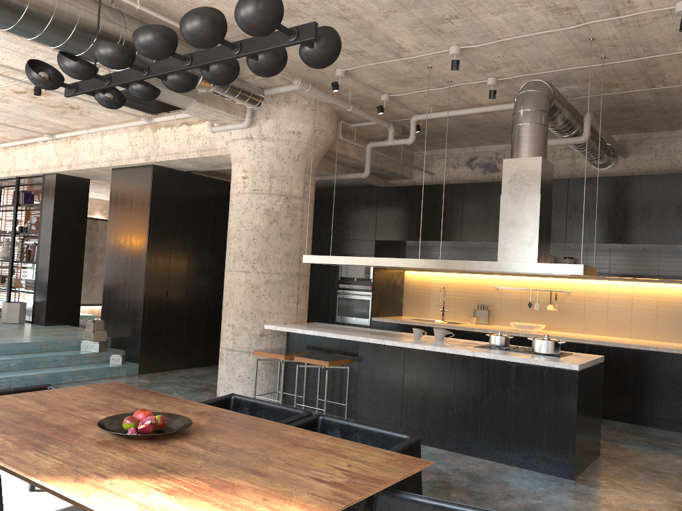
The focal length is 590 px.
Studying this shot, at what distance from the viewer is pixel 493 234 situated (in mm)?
8232

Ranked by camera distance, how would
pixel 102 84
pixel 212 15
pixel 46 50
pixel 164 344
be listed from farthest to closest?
1. pixel 164 344
2. pixel 46 50
3. pixel 102 84
4. pixel 212 15

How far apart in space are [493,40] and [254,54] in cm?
342

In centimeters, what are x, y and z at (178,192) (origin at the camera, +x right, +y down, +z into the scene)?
(-244, -95, 890)

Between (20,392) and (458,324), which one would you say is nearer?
(20,392)

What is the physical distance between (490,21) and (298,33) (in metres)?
3.18

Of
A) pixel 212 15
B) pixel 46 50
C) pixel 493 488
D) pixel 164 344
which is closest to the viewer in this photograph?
pixel 212 15

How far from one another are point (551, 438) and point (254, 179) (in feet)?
14.1

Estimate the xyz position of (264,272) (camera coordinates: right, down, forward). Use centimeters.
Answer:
(-91, 20, 704)

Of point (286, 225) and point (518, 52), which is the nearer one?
point (518, 52)

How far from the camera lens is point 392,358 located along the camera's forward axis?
19.3 ft

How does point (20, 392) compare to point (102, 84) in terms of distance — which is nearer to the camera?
point (102, 84)

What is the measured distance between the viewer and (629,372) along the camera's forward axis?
7.14 m

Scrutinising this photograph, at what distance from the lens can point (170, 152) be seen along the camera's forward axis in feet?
26.5

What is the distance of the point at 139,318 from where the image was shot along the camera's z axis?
845cm

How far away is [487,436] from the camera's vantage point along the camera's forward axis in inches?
208

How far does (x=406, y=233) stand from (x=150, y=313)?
13.0ft

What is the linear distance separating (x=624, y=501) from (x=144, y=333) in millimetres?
6416

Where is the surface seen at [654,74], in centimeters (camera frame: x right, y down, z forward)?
(317, -183, 597)

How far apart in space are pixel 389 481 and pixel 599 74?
206 inches

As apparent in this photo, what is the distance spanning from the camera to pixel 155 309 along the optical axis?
8607mm

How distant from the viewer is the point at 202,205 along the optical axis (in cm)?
928

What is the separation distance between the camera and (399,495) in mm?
2376
